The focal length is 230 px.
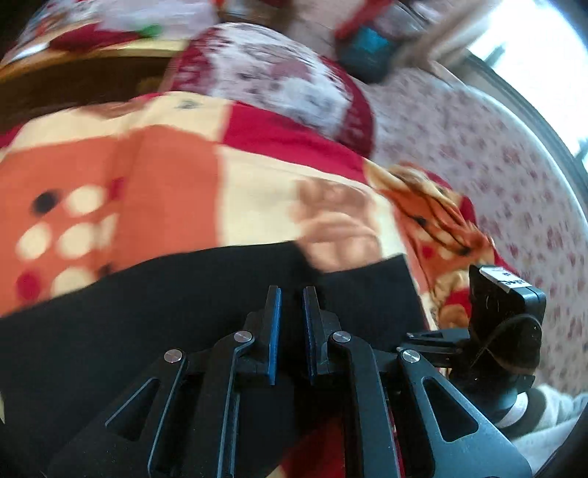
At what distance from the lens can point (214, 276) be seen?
5.60 inches

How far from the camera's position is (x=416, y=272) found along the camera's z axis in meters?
0.37

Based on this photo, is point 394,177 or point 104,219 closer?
point 104,219

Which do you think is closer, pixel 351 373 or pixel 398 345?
pixel 351 373

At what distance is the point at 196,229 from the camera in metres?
0.17

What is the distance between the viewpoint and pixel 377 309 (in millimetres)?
187

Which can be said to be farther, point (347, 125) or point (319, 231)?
point (347, 125)

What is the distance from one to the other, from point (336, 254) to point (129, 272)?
0.21 meters

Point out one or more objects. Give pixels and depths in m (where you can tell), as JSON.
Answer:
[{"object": "pants", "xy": [184, 313], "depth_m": 0.121}, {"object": "floral bed cover", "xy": [496, 166]}, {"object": "fleece blanket", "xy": [165, 166], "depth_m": 0.176}]

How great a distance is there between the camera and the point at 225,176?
20.7cm

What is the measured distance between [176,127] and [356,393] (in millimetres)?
272

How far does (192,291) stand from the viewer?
0.13 m

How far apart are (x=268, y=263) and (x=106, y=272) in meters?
0.12

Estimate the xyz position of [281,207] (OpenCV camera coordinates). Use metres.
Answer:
(-0.011, -0.035, 0.242)

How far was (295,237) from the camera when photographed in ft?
0.78

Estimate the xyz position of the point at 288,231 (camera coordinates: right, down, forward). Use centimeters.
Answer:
(-0.3, -0.9, 23.6)

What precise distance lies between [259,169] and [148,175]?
122 mm

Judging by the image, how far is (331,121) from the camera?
0.46 m
